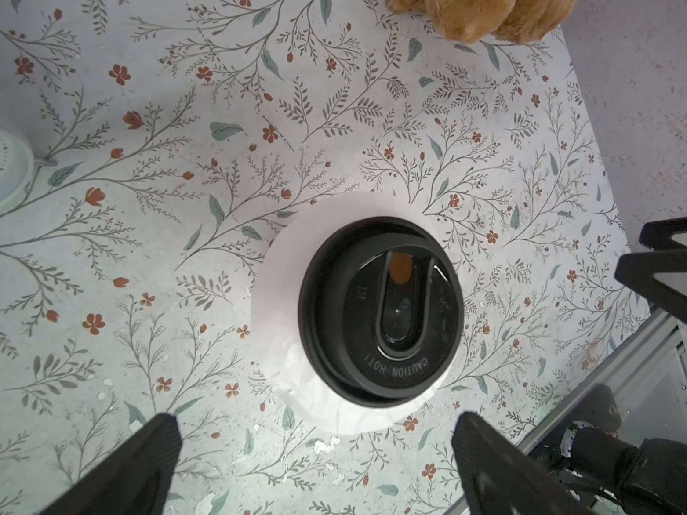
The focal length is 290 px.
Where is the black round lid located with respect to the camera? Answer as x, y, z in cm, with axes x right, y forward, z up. (2.6, 13.2, -1.1)
